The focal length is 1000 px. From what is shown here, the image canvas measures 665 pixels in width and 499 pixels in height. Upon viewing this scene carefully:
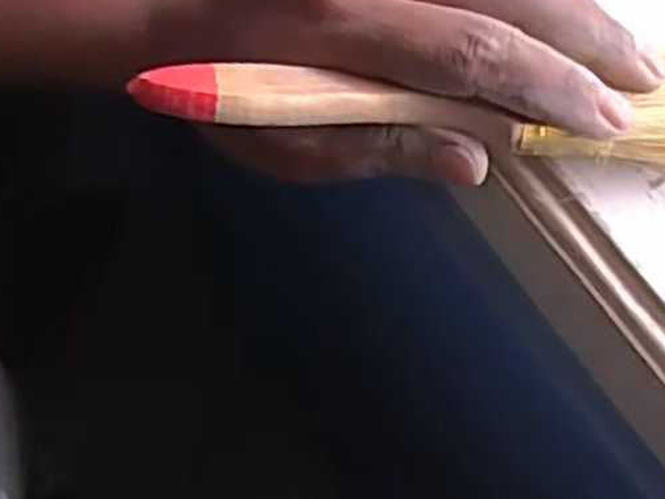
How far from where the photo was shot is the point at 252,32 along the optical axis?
0.287 metres

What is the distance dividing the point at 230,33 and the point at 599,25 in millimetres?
106

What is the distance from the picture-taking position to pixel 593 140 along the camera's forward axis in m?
0.279

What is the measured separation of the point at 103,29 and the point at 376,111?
0.363 feet

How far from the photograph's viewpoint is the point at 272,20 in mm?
286

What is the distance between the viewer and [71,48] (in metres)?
0.342

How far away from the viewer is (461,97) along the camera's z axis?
0.908ft

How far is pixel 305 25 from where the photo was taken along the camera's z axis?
28.0cm

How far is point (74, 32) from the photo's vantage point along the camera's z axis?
33.7 cm

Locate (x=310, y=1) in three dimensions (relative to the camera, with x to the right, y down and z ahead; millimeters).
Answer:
(-6, -71, 283)

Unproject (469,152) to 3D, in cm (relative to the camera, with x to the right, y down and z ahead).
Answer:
(3.8, -2.7, 28.2)

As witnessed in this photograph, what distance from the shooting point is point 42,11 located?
1.099 ft

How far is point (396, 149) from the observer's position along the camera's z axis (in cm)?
29.1

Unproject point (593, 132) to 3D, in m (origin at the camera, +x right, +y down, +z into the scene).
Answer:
(0.070, -0.032, 0.272)
